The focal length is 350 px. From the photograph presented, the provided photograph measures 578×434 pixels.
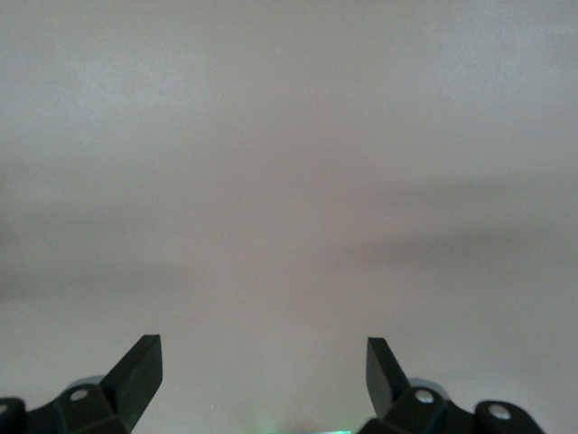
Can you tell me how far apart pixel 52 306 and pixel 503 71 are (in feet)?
2.50

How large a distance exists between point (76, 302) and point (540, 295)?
0.74 m

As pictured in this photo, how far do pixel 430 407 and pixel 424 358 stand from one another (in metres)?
0.55

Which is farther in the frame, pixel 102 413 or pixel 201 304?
pixel 201 304

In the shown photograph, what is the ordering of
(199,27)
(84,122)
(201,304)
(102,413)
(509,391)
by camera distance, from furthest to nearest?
(509,391) > (201,304) > (84,122) > (199,27) > (102,413)

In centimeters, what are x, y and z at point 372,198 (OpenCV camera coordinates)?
(11.9, -2.9, 51.3)

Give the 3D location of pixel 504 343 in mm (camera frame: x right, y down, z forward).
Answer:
(352, 206, 572)

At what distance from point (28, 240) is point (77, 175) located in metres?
0.13

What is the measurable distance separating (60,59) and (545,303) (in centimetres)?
80.4

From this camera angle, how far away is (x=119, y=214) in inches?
20.53

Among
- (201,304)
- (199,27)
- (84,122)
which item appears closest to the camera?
(199,27)

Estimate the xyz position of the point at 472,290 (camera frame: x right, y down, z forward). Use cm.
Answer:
(28.7, 11.4, 54.9)

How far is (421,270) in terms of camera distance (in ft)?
1.77

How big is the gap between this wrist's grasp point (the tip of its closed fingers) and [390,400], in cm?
6.6

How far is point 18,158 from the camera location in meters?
0.50

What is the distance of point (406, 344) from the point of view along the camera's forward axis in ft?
1.88

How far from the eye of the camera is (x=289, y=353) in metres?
0.58

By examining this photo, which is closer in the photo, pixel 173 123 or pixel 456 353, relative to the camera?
pixel 173 123

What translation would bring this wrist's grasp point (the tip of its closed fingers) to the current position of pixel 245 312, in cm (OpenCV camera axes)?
(-6.3, 9.1, 39.7)

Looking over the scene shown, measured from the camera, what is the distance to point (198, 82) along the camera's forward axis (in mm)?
474

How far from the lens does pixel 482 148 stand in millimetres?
494

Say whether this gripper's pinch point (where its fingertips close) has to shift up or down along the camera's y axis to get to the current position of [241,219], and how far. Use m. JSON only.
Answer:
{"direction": "up", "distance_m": 0.058}

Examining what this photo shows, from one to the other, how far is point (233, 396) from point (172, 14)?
0.60 metres

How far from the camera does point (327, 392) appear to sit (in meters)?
0.60

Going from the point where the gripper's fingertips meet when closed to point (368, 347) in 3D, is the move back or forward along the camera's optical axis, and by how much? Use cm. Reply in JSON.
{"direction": "back", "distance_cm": 2.2}

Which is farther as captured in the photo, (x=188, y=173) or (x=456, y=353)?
(x=456, y=353)

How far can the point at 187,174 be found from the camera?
0.51 metres
